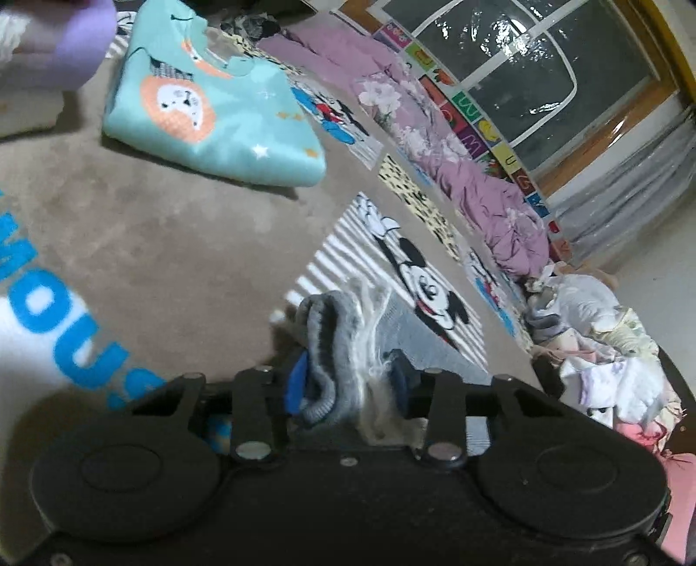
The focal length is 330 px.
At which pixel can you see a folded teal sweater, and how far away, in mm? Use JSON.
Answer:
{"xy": [209, 113], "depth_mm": 196}

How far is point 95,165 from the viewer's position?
13.8 centimetres

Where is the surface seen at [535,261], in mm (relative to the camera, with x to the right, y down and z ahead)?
(888, -91, 1375)

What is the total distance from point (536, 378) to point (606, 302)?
0.702 m

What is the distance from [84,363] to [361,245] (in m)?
0.294

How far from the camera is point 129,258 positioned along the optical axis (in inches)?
5.26

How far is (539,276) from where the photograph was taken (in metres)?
1.385

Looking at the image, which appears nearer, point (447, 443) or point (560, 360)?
point (447, 443)

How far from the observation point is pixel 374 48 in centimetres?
119.3

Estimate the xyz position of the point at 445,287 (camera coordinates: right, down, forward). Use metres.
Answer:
(0.150, 0.011, 0.496)

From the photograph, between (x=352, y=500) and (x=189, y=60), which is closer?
(x=352, y=500)

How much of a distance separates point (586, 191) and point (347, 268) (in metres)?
1.863

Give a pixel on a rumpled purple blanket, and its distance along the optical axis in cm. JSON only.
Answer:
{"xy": [479, 183], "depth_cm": 139.3}

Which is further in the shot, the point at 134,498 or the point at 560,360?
the point at 560,360

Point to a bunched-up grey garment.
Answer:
(335, 348)

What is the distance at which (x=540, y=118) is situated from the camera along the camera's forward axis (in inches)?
52.95

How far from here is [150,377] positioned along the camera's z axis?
11.3 centimetres

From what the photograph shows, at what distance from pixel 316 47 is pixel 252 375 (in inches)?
57.45

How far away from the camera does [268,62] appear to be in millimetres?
298

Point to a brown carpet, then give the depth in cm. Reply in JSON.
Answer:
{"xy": [174, 244], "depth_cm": 16.2}

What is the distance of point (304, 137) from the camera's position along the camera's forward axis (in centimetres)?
27.4
